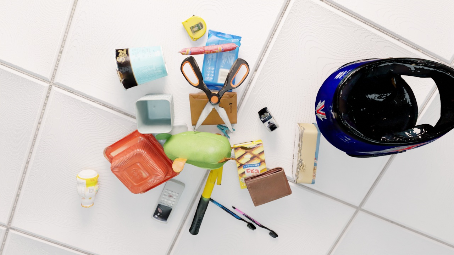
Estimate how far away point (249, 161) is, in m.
0.958
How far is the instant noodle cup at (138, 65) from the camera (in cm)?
84.3
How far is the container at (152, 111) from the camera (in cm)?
87.3
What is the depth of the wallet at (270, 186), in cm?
96.7
